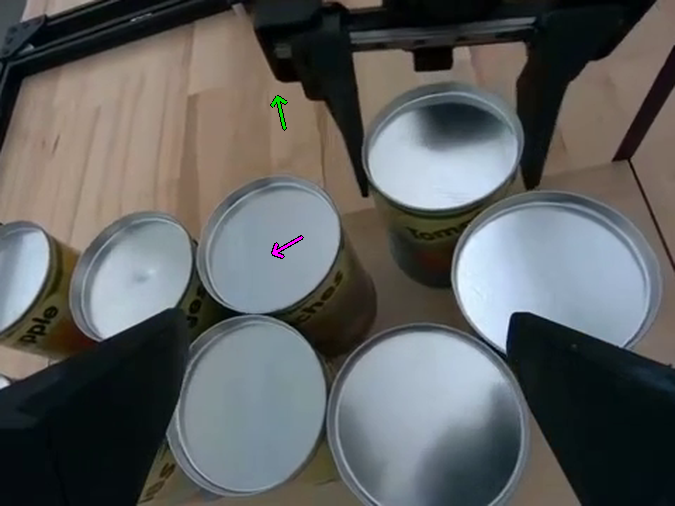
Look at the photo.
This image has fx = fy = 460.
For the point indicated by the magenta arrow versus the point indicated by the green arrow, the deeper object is the point indicated by the green arrow.
